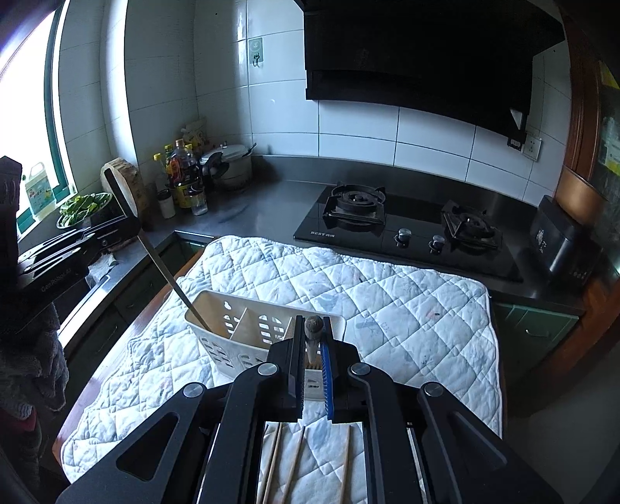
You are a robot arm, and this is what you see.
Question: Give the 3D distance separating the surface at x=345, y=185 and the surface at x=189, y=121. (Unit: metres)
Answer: 0.854 metres

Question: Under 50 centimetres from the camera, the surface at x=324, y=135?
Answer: no

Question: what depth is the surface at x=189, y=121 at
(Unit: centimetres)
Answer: 93.2 centimetres

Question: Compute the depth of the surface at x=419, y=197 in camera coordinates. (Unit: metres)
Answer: 0.910 metres

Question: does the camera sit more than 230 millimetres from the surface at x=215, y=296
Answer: yes

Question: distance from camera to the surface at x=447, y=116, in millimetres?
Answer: 640 millimetres

